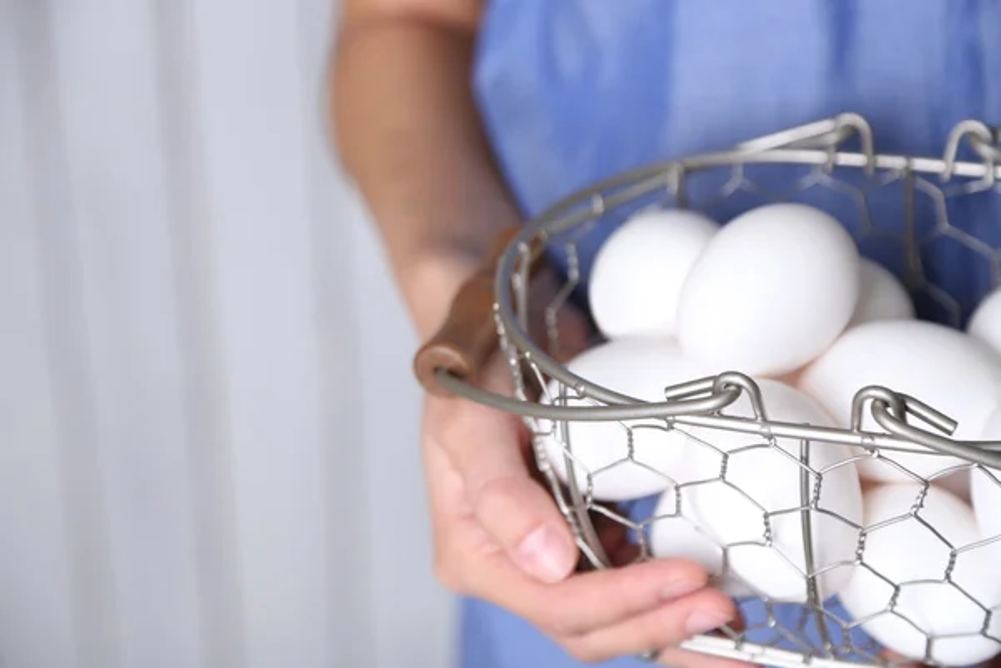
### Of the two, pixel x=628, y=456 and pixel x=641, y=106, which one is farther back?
Pixel x=641, y=106.

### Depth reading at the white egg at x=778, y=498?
51.7 cm.

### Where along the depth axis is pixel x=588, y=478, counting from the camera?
54.1 cm.

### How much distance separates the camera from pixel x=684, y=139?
66.8 cm.

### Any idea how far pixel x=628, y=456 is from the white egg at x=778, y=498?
4.5 cm.

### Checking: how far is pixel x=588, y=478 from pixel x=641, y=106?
18.2 cm.

